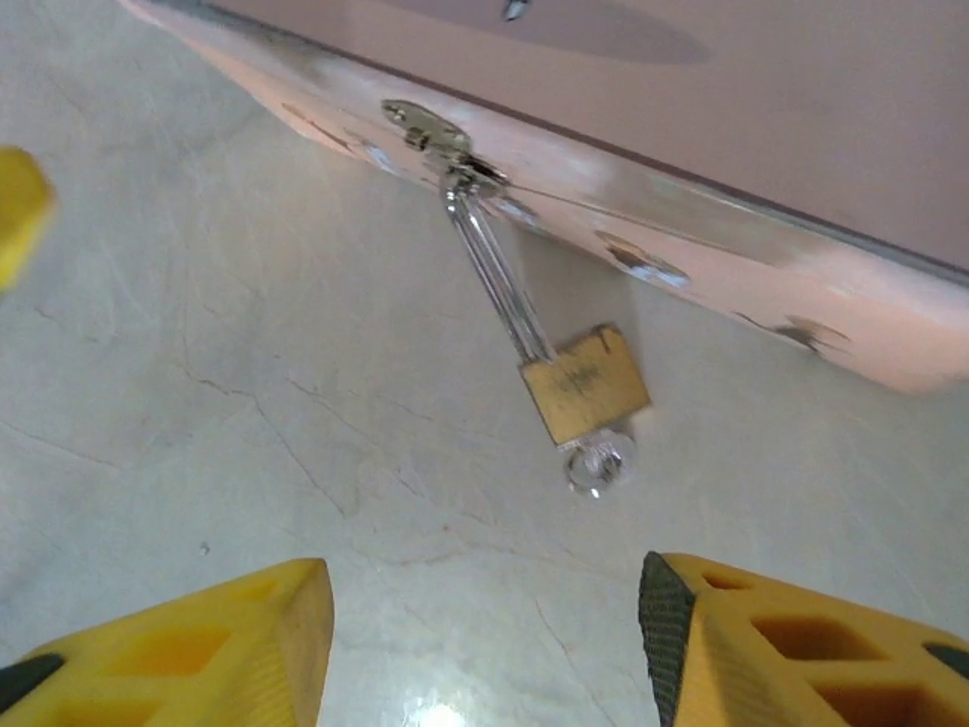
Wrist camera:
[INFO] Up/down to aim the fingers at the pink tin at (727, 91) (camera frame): Up.
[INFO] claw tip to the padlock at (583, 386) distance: 8.1 cm.
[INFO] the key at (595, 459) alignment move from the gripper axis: 3.3 cm right, 3.0 cm down.
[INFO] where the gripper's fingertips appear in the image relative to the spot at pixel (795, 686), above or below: Above.
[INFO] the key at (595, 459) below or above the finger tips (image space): Above.
